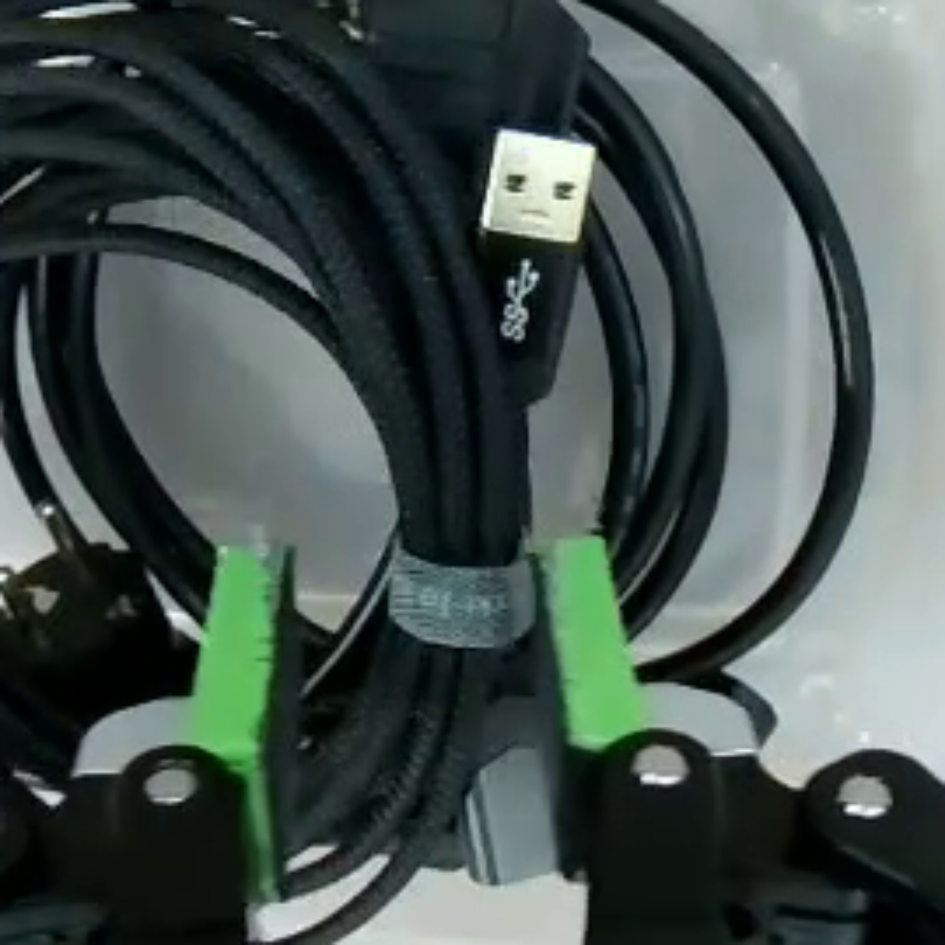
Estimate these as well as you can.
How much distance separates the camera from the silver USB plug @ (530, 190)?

That's 17.5 cm.

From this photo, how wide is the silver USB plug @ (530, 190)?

Close to 1.4 cm.

